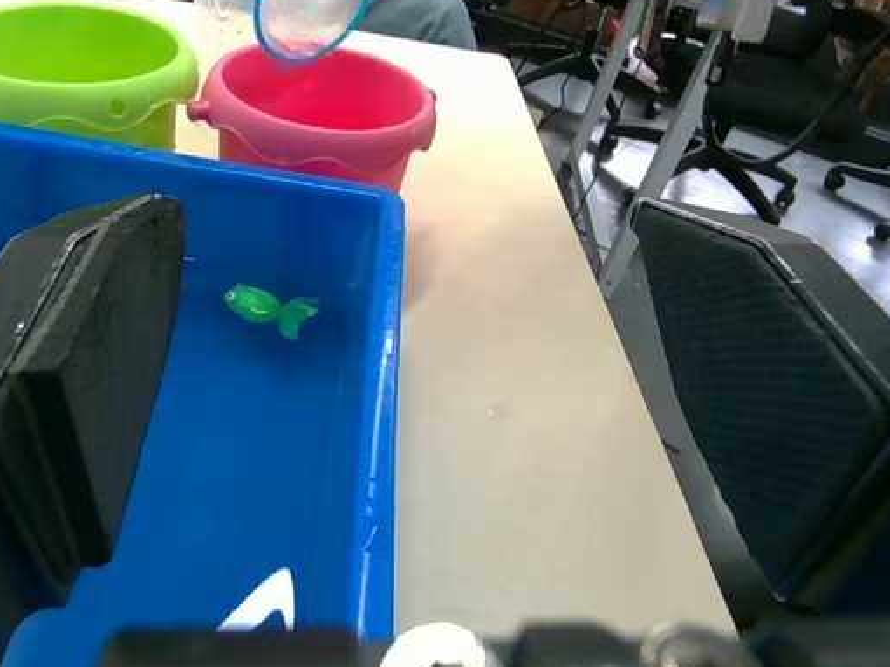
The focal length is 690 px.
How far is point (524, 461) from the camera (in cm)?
27.6
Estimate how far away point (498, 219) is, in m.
0.432
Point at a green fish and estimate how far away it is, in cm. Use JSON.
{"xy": [252, 302], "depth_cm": 29.1}
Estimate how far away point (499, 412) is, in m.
0.296
